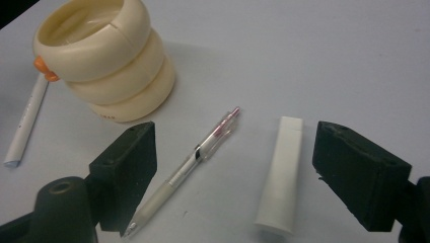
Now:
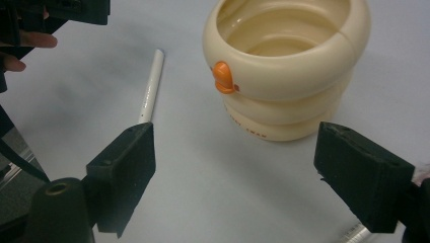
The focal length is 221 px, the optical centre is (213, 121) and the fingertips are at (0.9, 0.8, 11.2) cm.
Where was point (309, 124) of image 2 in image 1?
[145, 100]
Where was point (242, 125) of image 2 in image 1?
[97, 112]
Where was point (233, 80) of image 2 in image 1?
[48, 68]
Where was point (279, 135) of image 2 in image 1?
[124, 114]
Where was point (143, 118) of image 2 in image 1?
[22, 128]
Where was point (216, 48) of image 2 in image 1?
[36, 48]
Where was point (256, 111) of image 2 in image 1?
[88, 94]
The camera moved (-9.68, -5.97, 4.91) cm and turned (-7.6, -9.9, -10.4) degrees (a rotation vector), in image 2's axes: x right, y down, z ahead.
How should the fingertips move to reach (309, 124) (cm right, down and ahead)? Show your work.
Match in image 1: (145, 100)
Lens distortion: small
With the camera's turn undone = (145, 100) rotated by (7.6, 9.9, 10.4) degrees = (191, 63)
Shift in x = 191 - 309 = -118 px
Pixels from centre = 191 - 213 = -22 px
Depth = (focal length × move right - pixels from centre × move ahead) / shift = (221 × (-9.68) - (-22) × 4.91) / (-118) = (-2139.28 - (-108.02)) / (-118) = -2031.26 / (-118) = 17.2 cm
Right of the camera = (x - centre x) × depth / focal length = (309 - 213) × 17.2 / 221 = 7.5 cm
Down from the camera = (y - centre y) × depth / focal length = (124 - 121) × 17.2 / 221 = 0.2 cm
From the fingertips = (right, down, depth) - fingertips = (7.5, 0.2, 17.2) - (0.9, 0.8, 11.2) = (6.6, -0.6, 6.0) cm
Between the fingers? no
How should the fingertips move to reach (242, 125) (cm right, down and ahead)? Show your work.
Match in image 1: (97, 112)
Lens distortion: small
With the camera's turn undone = (97, 112) rotated by (7.6, 9.9, 10.4) degrees = (146, 68)
Shift in x = 146 - 242 = -96 px
Pixels from centre = 146 - 213 = -67 px
Depth = (focal length × move right - pixels from centre × move ahead) / shift = (221 × (-9.68) - (-67) × 4.91) / (-96) = (-2139.28 - (-328.97)) / (-96) = -1810.31 / (-96) = 18.9 cm
Right of the camera = (x - centre x) × depth / focal length = (242 - 213) × 18.9 / 221 = 2.5 cm
Down from the camera = (y - centre y) × depth / focal length = (125 - 121) × 18.9 / 221 = 0.3 cm
From the fingertips = (right, down, depth) - fingertips = (2.5, 0.3, 18.9) - (0.9, 0.8, 11.2) = (1.6, -0.5, 7.7) cm
Between the fingers? no
